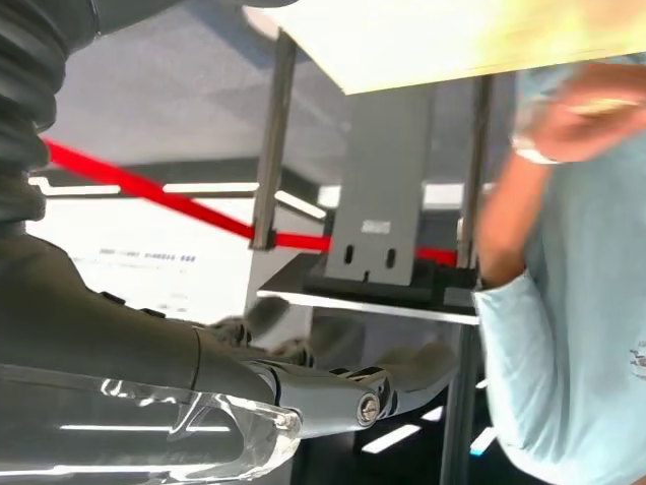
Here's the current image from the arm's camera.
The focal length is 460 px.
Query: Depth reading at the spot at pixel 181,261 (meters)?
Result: 2.80m
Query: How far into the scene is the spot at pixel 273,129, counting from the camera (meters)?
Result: 1.39m
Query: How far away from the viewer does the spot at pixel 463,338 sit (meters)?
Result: 2.64m
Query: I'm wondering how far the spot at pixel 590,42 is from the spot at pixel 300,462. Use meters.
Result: 3.19m
